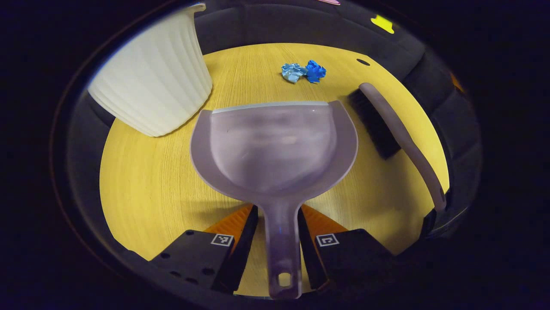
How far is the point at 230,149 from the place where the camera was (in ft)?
0.544

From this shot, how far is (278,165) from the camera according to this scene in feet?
0.517

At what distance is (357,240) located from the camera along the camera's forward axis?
62mm

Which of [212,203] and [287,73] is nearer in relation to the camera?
[212,203]

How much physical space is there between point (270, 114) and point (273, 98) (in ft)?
0.180

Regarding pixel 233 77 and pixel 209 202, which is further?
pixel 233 77

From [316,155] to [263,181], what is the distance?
0.071 metres

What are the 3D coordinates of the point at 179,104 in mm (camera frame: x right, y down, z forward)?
(-140, -89, 153)

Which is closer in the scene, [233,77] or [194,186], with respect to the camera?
[194,186]

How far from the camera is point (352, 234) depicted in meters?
0.069

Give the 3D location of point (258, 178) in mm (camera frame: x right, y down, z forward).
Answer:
(-19, 27, 154)

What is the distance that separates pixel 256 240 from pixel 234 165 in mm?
105

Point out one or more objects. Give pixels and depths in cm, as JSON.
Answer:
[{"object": "dustpan", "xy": [275, 142], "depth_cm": 16.6}]

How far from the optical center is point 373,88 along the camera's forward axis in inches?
5.95

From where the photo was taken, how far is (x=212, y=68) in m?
0.256

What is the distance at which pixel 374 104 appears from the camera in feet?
0.493

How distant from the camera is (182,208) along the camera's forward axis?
143 mm

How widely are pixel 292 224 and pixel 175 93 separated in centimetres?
22.3
